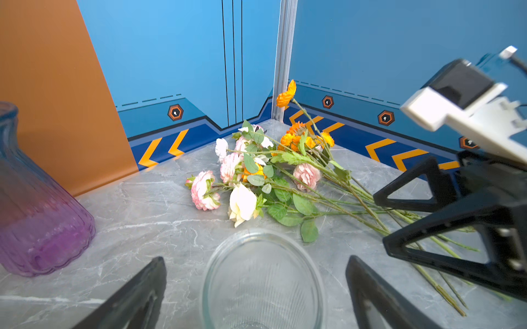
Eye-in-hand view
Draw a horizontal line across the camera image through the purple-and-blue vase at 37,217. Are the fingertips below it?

yes

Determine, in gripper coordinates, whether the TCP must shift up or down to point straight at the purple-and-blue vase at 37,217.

down

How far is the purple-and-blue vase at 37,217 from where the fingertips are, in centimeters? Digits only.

34.4

